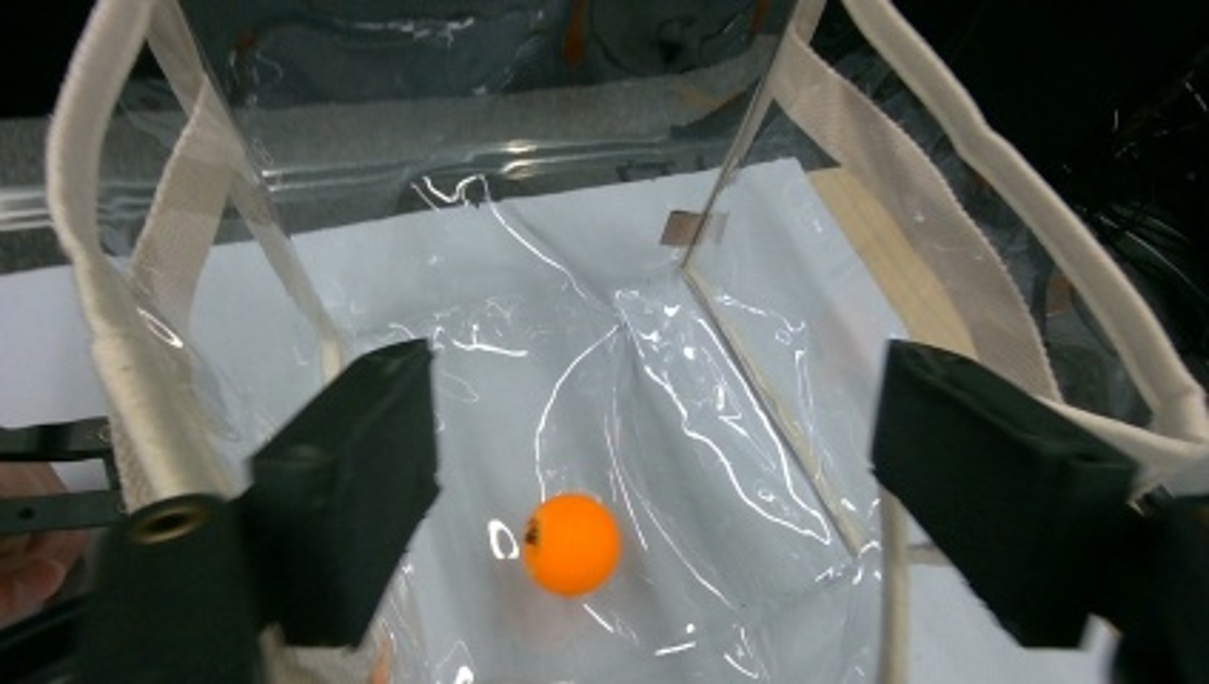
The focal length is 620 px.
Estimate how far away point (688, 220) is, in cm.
35.0
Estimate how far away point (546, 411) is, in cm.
32.7
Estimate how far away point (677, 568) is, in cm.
30.0
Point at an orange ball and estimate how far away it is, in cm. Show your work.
Location: (571, 537)
Edge pixels: (528, 523), (615, 566)
Size in pixels = √((615 − 528)² + (566 − 523)²) = 97 px
Physical size ≈ 4.2 cm
Distance = focal length × physical size ÷ size in pixels = 620 × 4.2 ÷ 97 = 26.8 cm
